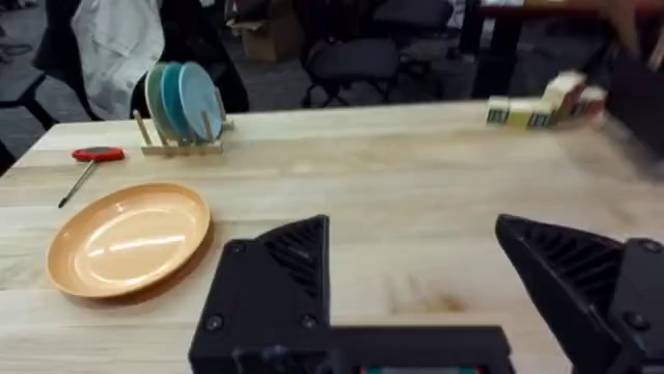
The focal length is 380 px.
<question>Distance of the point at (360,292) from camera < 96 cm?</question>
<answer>Yes</answer>
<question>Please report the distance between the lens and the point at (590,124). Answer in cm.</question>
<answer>The depth is 59 cm.</answer>
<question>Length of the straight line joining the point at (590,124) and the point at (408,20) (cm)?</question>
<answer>I get 163 cm.</answer>
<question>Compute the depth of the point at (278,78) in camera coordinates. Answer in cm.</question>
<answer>The depth is 270 cm.</answer>
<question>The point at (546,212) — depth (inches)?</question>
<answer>I'd say 18 in.</answer>
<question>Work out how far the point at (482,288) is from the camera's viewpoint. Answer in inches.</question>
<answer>15 in.</answer>
